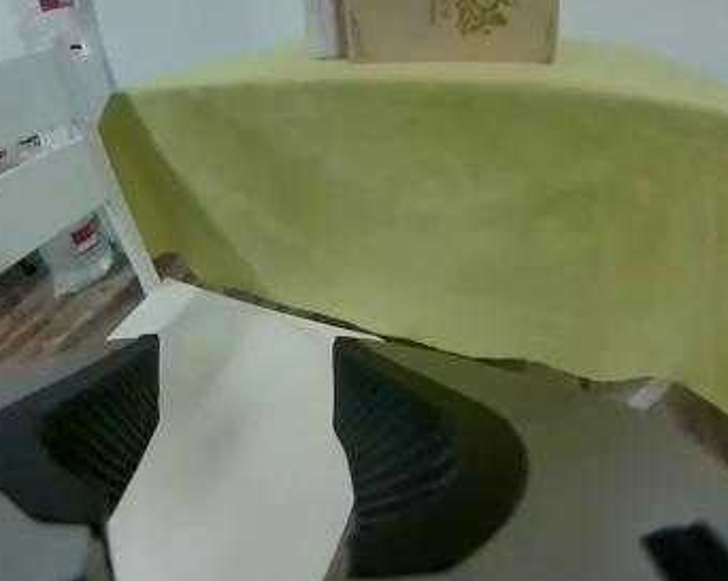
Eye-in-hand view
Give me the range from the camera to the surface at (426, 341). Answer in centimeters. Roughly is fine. 45 cm.
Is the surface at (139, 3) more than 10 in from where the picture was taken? Yes.
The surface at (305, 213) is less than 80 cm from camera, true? Yes.
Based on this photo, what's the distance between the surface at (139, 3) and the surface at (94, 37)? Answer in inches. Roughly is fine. 14 in.
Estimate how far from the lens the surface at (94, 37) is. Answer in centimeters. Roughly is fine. 74 cm.
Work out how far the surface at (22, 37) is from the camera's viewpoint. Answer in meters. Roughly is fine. 0.51 m.
